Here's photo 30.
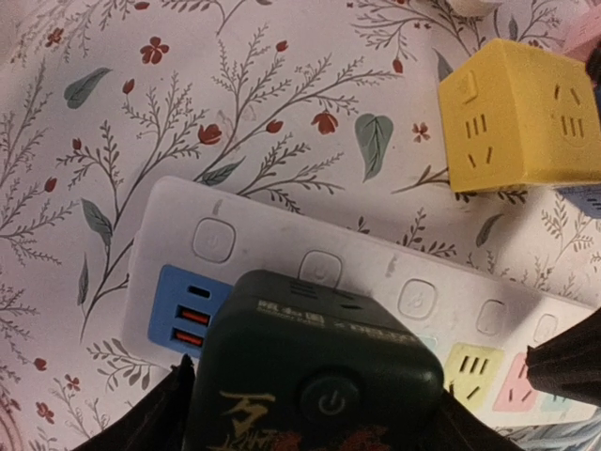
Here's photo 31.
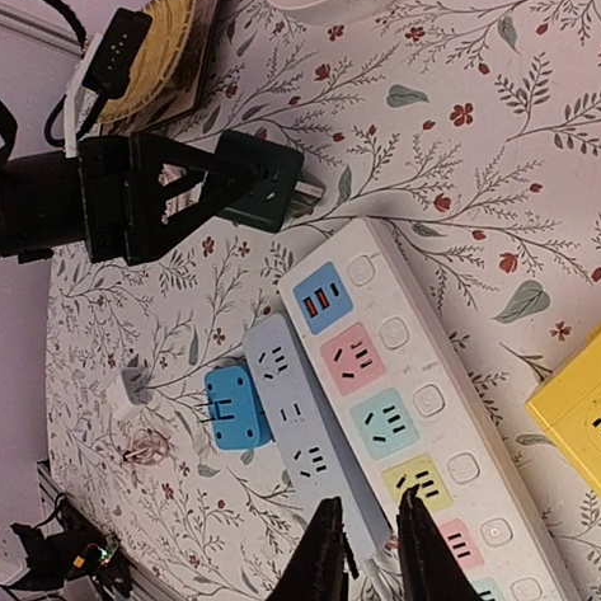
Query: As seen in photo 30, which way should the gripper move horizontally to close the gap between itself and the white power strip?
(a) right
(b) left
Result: (a)
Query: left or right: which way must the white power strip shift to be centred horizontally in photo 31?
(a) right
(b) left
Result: (b)
